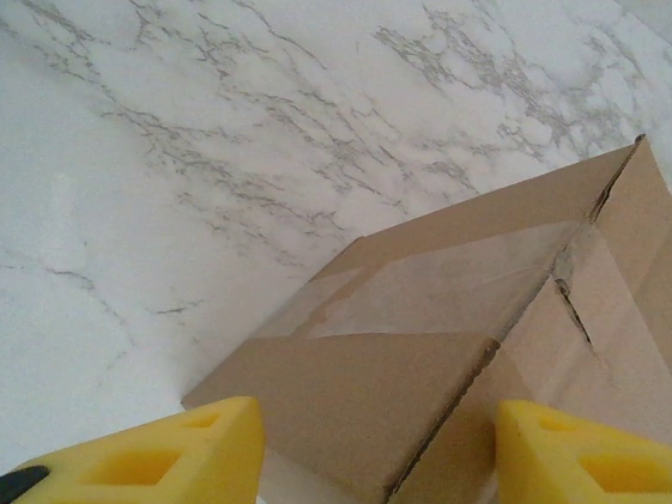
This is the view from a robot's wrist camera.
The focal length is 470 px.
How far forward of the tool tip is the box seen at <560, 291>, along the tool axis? 2.0cm
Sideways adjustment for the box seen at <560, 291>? Right by 4.0cm
